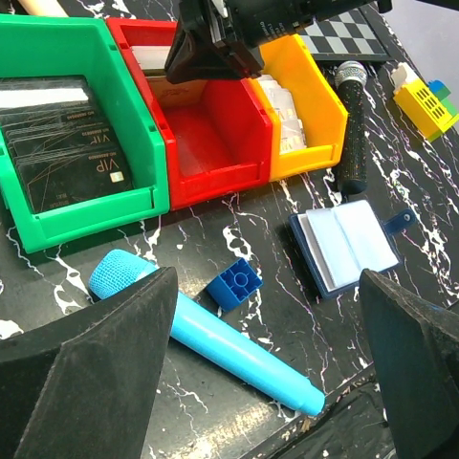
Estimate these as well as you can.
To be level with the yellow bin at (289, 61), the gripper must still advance 40.3 cm.
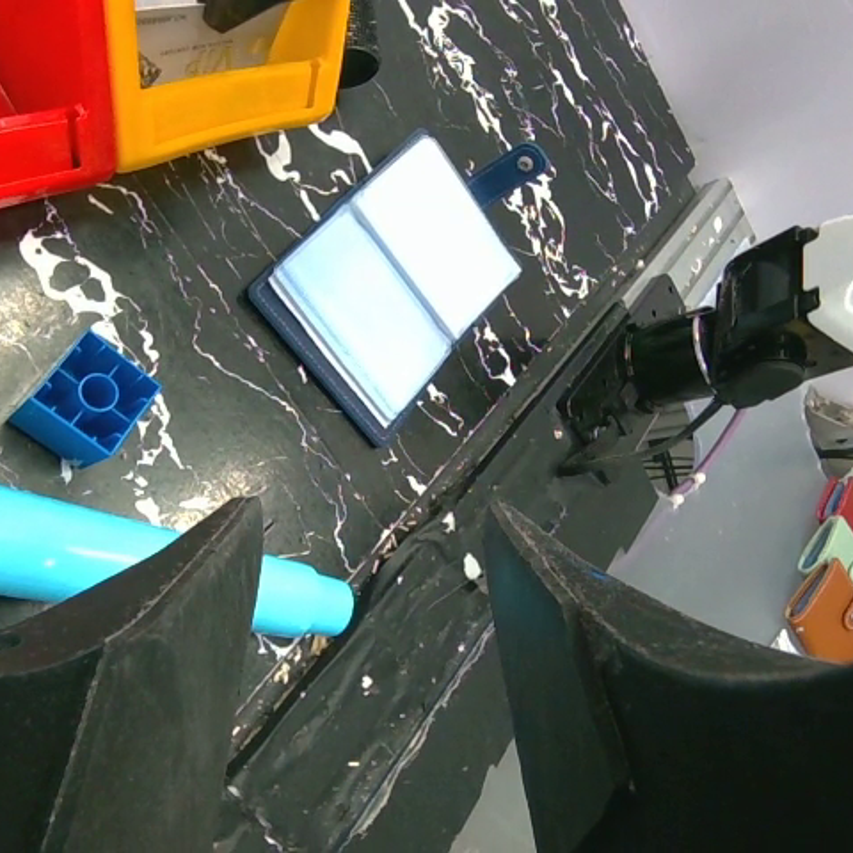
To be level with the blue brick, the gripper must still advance 7.2 cm.
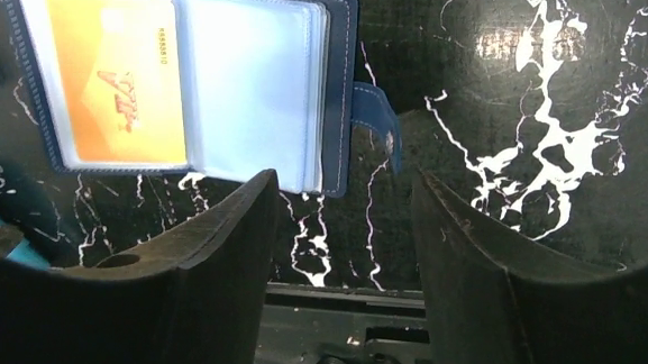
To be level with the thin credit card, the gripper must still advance 7.6 cm.
